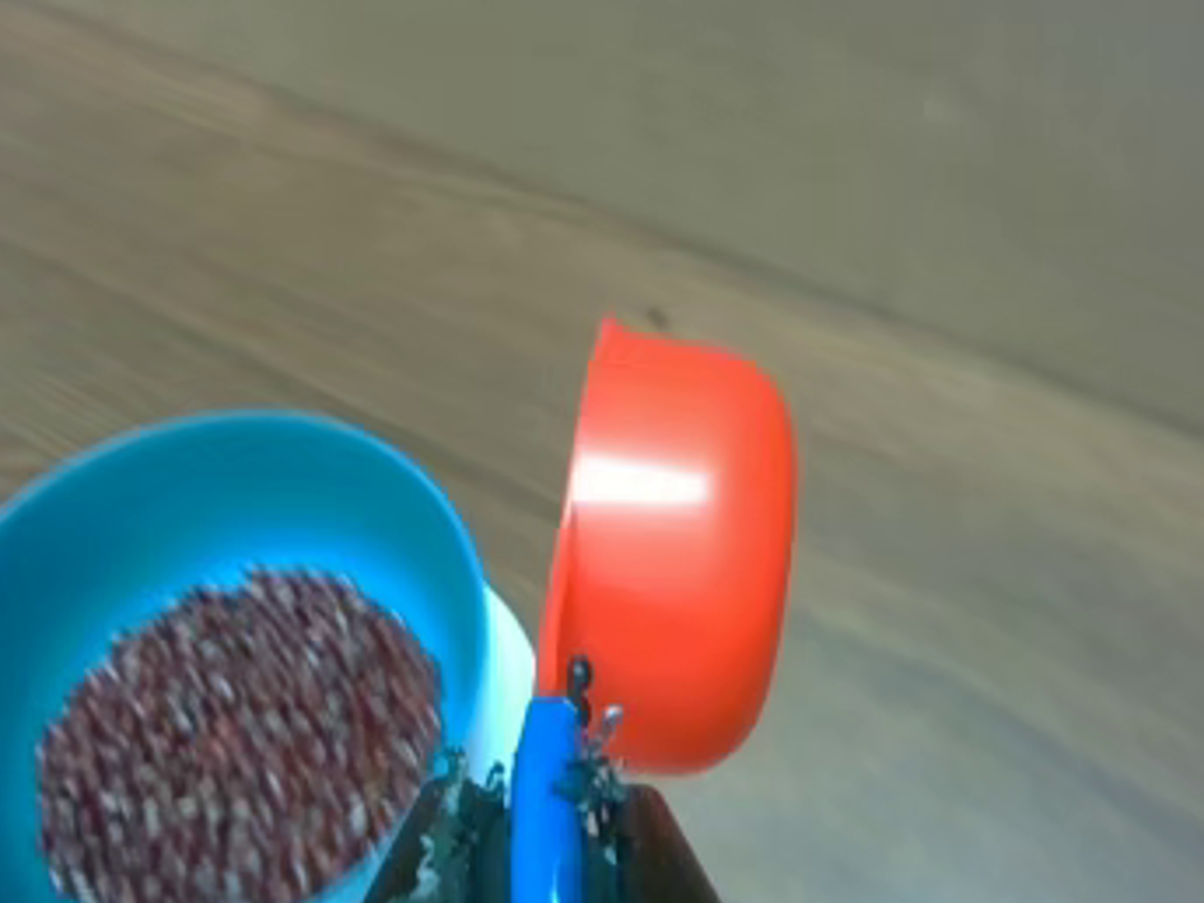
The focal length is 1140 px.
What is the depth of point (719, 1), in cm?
44.7
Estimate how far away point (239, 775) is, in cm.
34.2
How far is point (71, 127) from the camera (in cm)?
65.8
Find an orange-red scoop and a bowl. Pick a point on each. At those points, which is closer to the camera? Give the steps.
Orange-red scoop: pixel (670, 575), depth ~ 14.2 cm
Bowl: pixel (225, 495), depth ~ 37.8 cm
Comparison: 14.2 < 37.8
Closer to the camera: orange-red scoop
